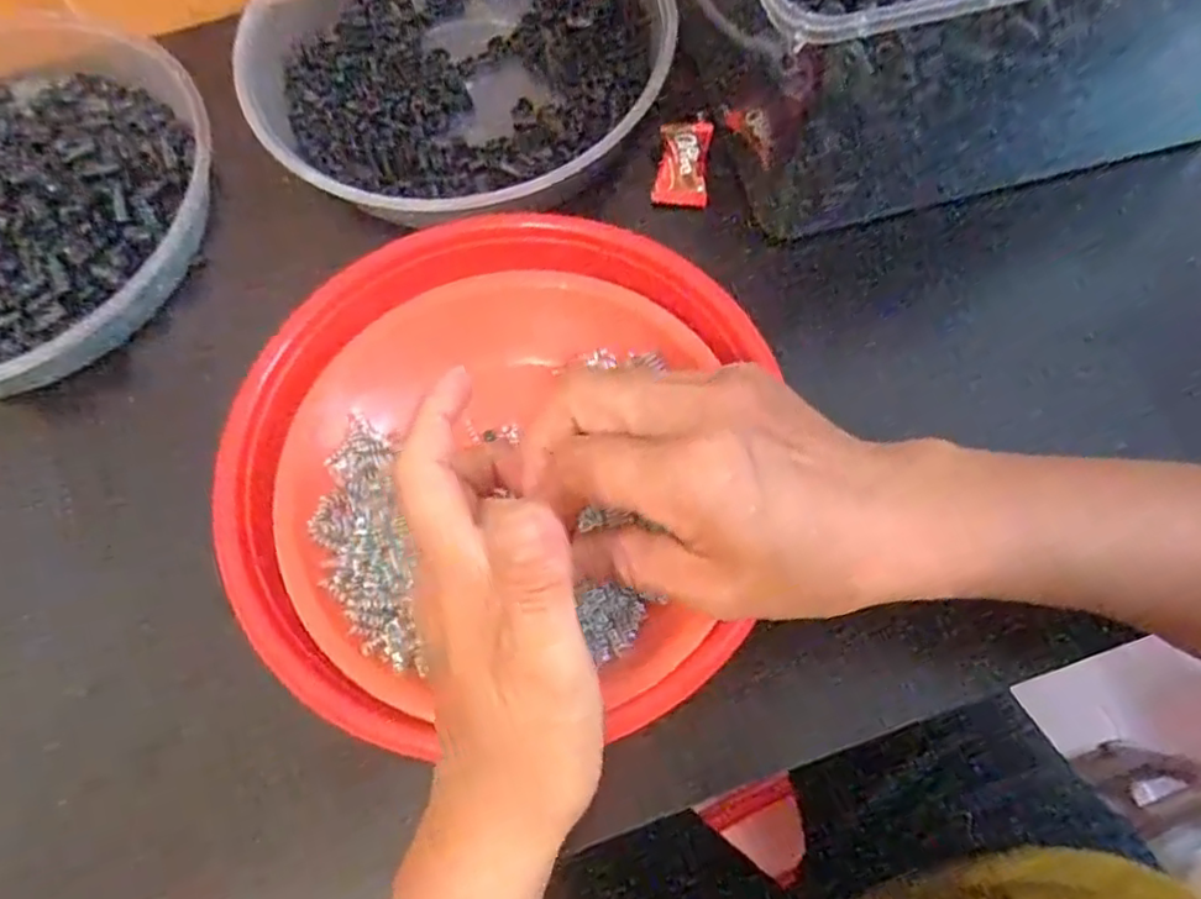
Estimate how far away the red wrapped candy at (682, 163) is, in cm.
40.6
